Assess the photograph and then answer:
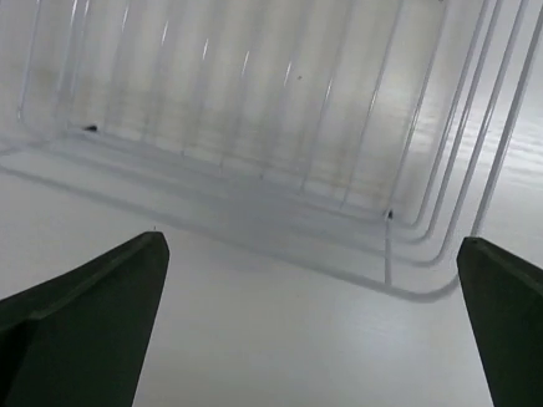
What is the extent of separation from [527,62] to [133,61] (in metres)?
0.282

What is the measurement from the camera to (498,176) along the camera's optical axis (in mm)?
327

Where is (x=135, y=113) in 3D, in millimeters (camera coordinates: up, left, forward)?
(68, 102, 376)

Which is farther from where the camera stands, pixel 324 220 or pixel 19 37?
pixel 19 37

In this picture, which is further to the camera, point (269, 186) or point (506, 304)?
point (269, 186)

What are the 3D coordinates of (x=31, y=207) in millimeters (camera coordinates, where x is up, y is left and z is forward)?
(-2, 189, 405)

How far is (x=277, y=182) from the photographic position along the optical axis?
361 mm

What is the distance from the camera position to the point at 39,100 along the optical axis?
39.1cm

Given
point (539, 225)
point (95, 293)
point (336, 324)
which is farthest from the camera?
point (336, 324)

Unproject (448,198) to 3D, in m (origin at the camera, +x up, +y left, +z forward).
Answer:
(0.003, -0.125, 0.336)

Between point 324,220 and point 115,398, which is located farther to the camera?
point 324,220

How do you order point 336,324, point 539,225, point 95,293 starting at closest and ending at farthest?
point 95,293
point 539,225
point 336,324

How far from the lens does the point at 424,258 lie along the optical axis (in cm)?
34.6

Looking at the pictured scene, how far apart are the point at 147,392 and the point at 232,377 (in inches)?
2.86

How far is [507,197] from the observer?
1.074 feet

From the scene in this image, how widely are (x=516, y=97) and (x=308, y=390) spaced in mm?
261

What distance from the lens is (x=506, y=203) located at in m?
0.328

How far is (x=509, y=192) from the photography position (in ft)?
1.071

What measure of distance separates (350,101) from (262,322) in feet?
0.581

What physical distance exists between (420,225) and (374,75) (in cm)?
11.2

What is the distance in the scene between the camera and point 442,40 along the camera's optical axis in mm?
322

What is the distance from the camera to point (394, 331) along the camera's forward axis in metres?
0.358

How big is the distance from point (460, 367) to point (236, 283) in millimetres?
176
